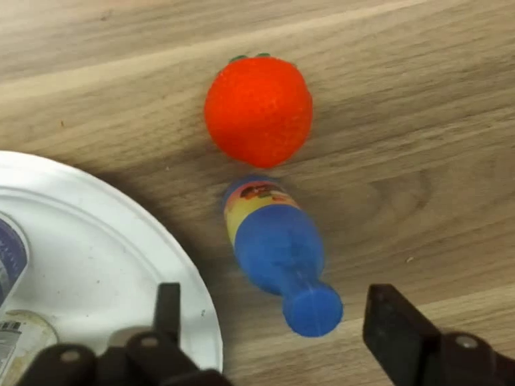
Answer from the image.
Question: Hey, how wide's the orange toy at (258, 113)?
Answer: 4.4 cm

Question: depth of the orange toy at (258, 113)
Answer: 18.7 cm

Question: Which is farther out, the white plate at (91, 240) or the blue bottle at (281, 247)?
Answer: the white plate

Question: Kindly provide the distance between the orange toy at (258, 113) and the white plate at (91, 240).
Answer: 10.6 cm

